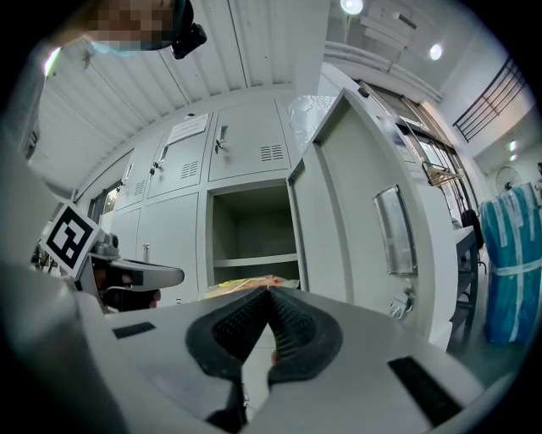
**Question:** Looking at this photo, would you say pixel <368, 243> is nearer to the camera than pixel <304, 118>?
**Answer:** yes

**Question:** Given 300 mm, is pixel <158, 160> nearer the camera than that?
**Answer:** no

**Question:** Need depth of pixel <383, 283> from the camera.
**Answer:** It's about 105 mm away.

**Question:** Of pixel <284, 183> and pixel <357, 175>, which lies nearer to the camera?
**Answer:** Pixel <357, 175>.

**Question:** Distance of pixel <353, 275> from the lens?
**Answer:** Looks like 150 mm.

